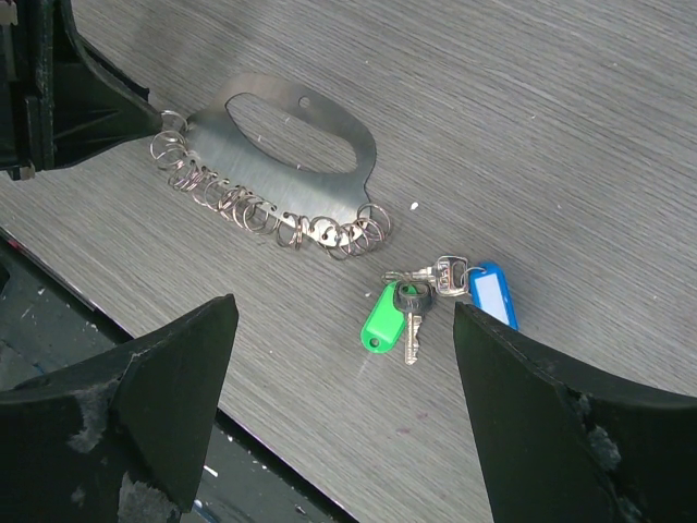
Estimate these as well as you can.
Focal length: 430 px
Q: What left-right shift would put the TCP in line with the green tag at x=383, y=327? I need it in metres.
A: right 0.023 m
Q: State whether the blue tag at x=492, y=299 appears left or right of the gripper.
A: right
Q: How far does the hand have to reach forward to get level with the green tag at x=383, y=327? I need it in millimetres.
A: 54 mm
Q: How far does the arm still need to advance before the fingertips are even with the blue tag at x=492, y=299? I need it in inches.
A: 2.1 in
